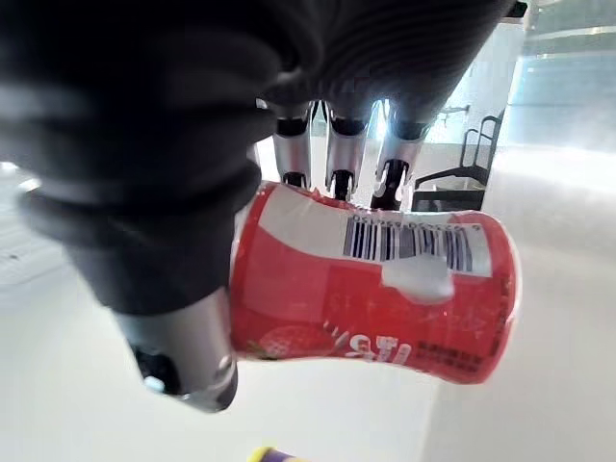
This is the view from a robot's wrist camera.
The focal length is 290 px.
Looking at this photo, what's the depth of the tub at (374, 299)? Reply in plain English. That's 3.4 inches.
Estimate how far pixel (472, 25) lies from the tub at (374, 299) in the physical scene. Reply in plain English. Just about 2.7 inches.
Estimate how far pixel (346, 192) lies from pixel (318, 68) in the physical scene. Reply in plain English. Looks like 4.0 inches.
For pixel (420, 215) and pixel (346, 192), which is farther from the camera? Reply in plain English. Pixel (346, 192), I'd say.
I'd like the distance from the camera to pixel (172, 83). Reply in plain English. 1.7 inches, roughly.
From the camera's point of view, is pixel (472, 25) more than 4.6 inches away? No
Camera-wise, pixel (318, 68) or pixel (270, 213), which is closer? Reply in plain English. Going with pixel (318, 68).
